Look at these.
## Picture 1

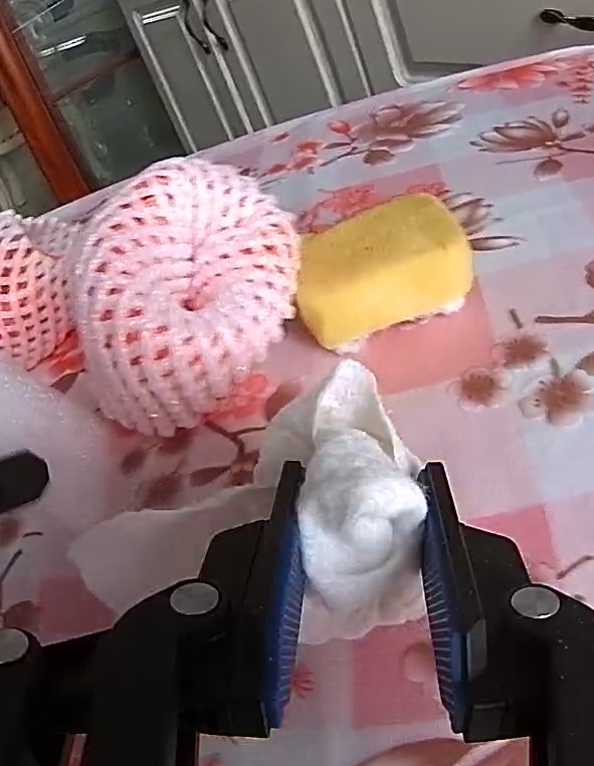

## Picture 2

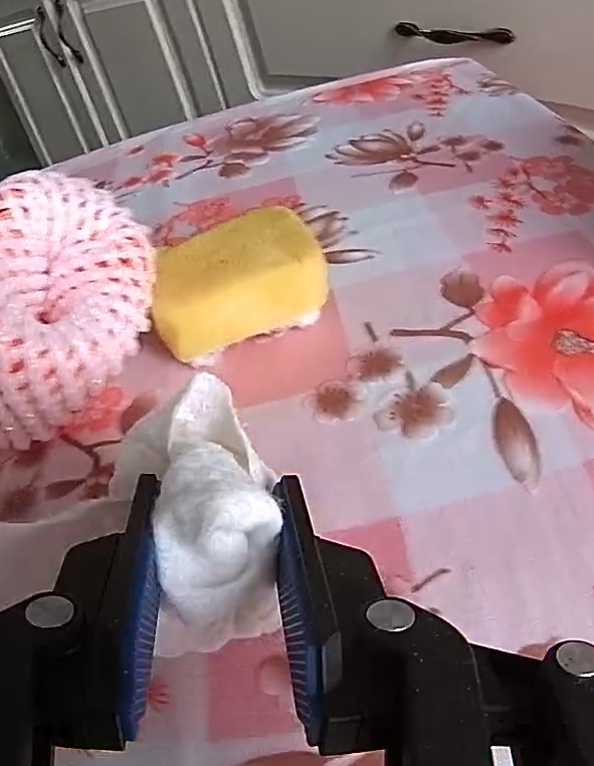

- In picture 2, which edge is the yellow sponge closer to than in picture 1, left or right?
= left
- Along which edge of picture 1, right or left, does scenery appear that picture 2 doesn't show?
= left
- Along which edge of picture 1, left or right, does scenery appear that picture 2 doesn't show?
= left
